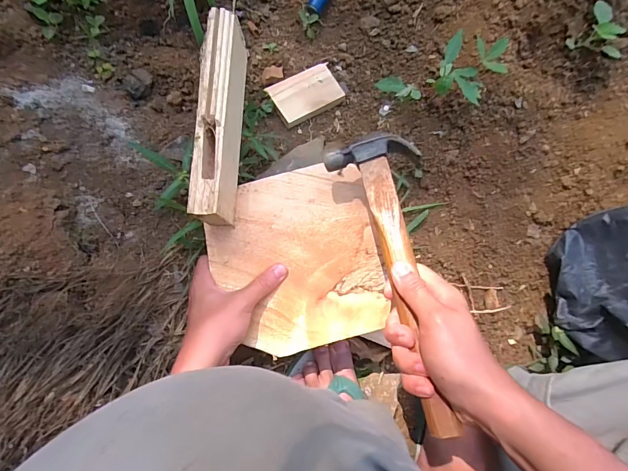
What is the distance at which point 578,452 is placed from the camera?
0.25 meters

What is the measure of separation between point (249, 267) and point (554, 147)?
45.4 cm

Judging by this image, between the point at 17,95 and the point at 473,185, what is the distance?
0.59 meters

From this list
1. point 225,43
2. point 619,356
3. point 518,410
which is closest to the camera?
point 518,410

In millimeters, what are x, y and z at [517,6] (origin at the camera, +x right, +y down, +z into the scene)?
(281, -315, 528)

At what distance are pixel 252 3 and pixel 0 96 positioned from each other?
36.3 cm

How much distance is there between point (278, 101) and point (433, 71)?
0.23 metres

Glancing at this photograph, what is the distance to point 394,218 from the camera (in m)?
0.36

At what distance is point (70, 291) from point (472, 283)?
50.9 cm

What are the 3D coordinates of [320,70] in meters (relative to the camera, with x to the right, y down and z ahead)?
(0.010, -0.244, 0.569)

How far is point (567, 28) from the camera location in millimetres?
529

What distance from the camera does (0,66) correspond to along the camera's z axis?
18.69 inches

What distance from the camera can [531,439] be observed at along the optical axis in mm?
261

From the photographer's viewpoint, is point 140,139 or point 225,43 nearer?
point 225,43

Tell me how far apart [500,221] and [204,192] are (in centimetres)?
40.5

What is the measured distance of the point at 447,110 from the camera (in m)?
0.54

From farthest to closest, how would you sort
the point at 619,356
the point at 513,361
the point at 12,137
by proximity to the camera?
the point at 513,361 → the point at 619,356 → the point at 12,137

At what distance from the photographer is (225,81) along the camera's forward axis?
0.39m

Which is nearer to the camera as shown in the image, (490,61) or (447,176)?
(490,61)

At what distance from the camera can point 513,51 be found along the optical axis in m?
0.54

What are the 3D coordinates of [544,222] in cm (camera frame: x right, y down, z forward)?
(32.7, -1.8, 54.2)

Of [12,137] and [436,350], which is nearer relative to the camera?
[436,350]

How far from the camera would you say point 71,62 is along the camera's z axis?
520mm
